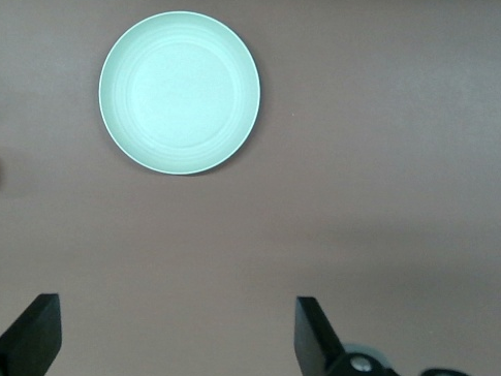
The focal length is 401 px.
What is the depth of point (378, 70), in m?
0.568
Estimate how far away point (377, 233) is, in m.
0.581
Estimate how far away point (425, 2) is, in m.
0.559
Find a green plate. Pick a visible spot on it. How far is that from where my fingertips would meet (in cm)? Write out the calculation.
Where the fingertips would meet: at (181, 305), depth ≈ 16.4 cm
Green plate: at (179, 93), depth ≈ 57.8 cm
Forward = object depth - fingertip depth = 57.8 - 16.4 = 41.4 cm
Right of the fingertips ≈ -2.9 cm
Down from the fingertips ≈ -15.5 cm
Total distance = sqrt(forward^2 + right^2 + down^2) = sqrt(41.4^2 + (-2.9)^2 + (-15.5)^2) = 44.3 cm
